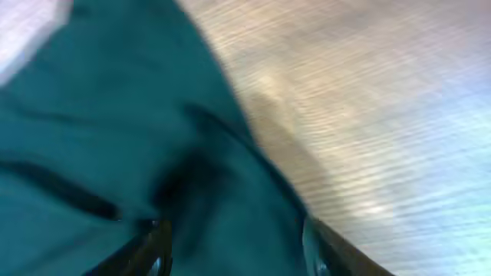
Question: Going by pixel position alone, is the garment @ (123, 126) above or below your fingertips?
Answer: above

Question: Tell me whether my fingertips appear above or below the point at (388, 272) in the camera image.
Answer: above

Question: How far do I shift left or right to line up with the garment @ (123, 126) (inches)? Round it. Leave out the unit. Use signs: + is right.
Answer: -4

